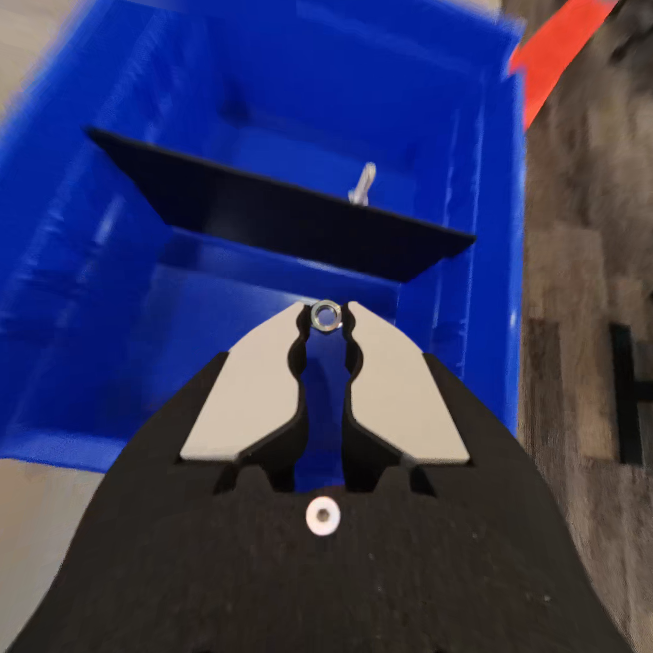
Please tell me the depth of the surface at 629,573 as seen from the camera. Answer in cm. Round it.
97 cm
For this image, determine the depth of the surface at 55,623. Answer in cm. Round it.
4 cm
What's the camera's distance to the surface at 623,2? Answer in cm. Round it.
171 cm
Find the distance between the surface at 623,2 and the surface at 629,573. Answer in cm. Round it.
308 cm
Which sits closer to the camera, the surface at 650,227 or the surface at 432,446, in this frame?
the surface at 432,446
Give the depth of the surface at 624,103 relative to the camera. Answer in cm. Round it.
153 cm
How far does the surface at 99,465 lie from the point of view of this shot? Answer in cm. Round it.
13 cm
